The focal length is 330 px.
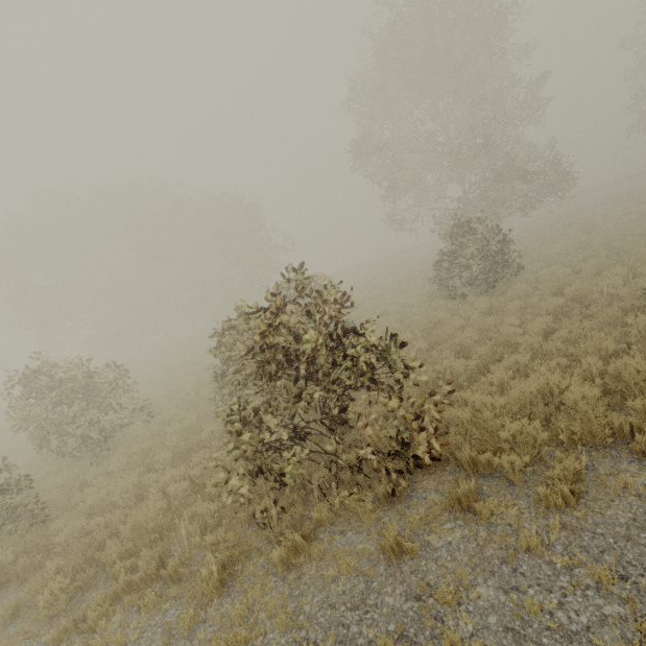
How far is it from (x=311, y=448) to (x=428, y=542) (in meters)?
3.32

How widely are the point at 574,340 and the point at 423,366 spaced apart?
515 centimetres

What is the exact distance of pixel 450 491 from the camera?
451 centimetres

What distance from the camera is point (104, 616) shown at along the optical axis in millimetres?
4823

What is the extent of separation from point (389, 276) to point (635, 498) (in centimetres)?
2609

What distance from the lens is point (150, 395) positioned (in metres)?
16.0

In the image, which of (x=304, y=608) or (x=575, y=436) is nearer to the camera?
(x=304, y=608)

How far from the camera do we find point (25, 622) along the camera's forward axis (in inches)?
206

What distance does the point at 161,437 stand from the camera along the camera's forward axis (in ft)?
33.8

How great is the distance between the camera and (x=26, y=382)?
1111 cm

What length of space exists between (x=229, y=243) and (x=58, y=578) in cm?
2767

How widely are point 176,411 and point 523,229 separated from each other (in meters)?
28.5

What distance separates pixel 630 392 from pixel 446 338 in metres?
5.23

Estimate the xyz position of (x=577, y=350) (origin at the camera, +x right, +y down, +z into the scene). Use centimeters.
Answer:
(563, 60, 741)

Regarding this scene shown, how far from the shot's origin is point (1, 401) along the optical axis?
33896 mm

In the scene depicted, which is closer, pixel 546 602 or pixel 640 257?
pixel 546 602

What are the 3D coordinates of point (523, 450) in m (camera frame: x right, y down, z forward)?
(2.97, 1.89, 4.99)

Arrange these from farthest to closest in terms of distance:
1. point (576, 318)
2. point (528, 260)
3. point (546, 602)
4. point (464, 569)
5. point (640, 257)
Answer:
point (528, 260), point (640, 257), point (576, 318), point (464, 569), point (546, 602)

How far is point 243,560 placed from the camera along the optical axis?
494cm

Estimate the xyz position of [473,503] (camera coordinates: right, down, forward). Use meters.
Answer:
(2.00, 2.40, 4.48)

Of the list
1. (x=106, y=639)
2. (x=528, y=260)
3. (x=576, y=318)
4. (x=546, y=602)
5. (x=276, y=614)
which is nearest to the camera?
(x=546, y=602)

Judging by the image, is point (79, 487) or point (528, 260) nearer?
point (79, 487)

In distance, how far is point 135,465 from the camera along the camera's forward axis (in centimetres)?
972
